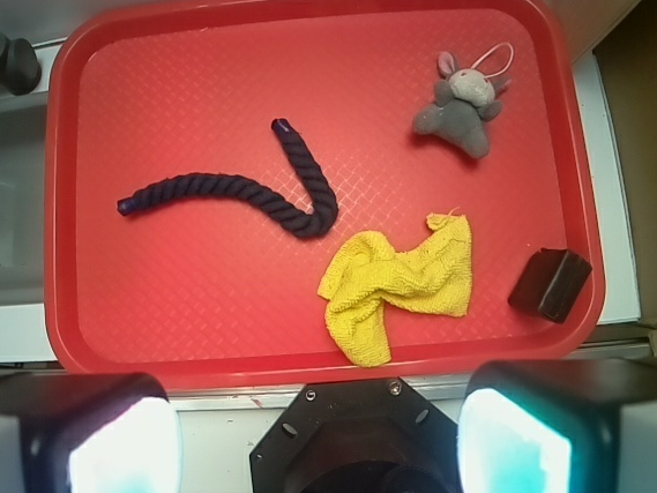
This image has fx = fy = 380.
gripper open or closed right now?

Open, fingers wide apart

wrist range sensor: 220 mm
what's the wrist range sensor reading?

The wrist range sensor reads 220 mm.

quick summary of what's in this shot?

A red tray holding a dark twisted rope, a yellow cloth, a grey plush toy and a black block, seen from above.

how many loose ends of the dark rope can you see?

Two rope ends are visible.

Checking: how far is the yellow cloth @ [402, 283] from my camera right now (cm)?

30

